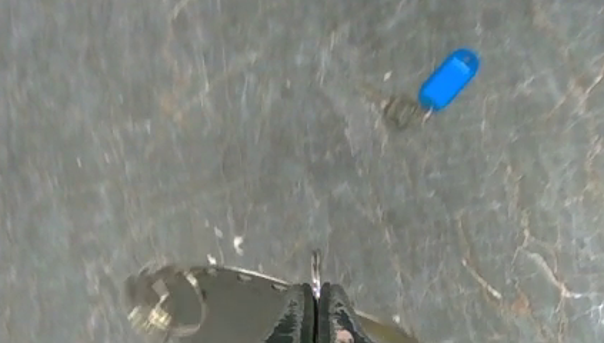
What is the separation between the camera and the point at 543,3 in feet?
1.362

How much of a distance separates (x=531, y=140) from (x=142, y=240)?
291mm

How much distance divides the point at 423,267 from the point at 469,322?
45 millimetres

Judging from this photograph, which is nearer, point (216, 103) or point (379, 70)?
point (379, 70)

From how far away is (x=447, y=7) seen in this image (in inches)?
17.25

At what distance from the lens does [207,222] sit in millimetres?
459

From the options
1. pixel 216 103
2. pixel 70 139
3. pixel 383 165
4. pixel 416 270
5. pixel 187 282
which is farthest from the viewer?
pixel 70 139

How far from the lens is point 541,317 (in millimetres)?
361

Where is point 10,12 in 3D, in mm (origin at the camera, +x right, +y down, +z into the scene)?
(-269, -146, 592)

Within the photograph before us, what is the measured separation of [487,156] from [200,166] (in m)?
0.211

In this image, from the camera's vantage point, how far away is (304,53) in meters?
0.469

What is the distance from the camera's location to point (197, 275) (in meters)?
0.451

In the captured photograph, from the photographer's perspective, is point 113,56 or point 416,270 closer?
point 416,270

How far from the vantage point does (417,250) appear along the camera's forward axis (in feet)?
1.309

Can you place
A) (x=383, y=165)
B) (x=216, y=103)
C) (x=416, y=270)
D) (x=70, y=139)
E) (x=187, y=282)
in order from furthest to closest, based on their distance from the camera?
(x=70, y=139), (x=216, y=103), (x=187, y=282), (x=383, y=165), (x=416, y=270)

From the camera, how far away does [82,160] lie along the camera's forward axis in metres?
0.516

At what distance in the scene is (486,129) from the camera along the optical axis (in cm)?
40.5

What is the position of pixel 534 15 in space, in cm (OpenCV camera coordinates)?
(15.6, -10.4, 41.5)

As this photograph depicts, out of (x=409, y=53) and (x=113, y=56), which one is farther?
(x=113, y=56)

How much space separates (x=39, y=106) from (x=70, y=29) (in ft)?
0.241

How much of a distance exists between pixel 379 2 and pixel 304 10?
0.189 ft

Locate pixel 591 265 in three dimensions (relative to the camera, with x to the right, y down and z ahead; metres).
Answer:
(0.174, 0.056, 0.360)

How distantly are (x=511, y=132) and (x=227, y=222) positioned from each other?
208mm
